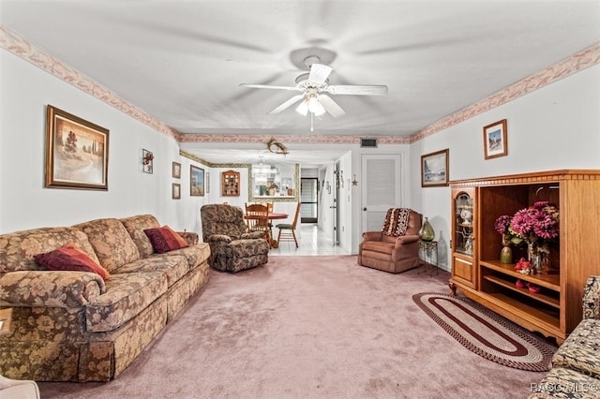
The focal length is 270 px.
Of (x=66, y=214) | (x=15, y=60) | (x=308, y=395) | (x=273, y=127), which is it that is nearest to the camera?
(x=308, y=395)

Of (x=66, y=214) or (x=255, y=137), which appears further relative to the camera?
(x=255, y=137)

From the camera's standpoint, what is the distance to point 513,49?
231cm

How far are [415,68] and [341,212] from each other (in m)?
4.08

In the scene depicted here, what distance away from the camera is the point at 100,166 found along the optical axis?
9.99 ft

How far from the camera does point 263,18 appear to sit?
189 centimetres

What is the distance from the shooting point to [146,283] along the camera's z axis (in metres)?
2.14

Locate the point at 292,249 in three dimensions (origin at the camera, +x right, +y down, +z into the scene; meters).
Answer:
(-0.16, 1.13, 6.19)

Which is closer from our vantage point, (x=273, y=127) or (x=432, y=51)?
(x=432, y=51)

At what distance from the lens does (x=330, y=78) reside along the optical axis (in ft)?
9.32

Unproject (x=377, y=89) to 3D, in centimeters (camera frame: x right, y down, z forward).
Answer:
(67, -95, 237)

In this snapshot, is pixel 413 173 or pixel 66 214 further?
pixel 413 173

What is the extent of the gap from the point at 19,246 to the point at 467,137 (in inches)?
192

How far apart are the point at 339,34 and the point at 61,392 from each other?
2.99m

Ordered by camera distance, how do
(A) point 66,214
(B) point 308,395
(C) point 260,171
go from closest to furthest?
(B) point 308,395 < (A) point 66,214 < (C) point 260,171

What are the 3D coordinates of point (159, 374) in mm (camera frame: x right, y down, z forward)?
(-926, 1156, 1816)

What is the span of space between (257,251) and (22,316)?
2.94 m

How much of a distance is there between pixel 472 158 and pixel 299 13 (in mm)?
3118

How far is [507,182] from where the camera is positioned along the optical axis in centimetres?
252

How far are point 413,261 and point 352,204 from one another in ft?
5.20

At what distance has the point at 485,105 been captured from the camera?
349cm

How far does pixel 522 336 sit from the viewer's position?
229 centimetres

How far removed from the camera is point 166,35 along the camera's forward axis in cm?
210
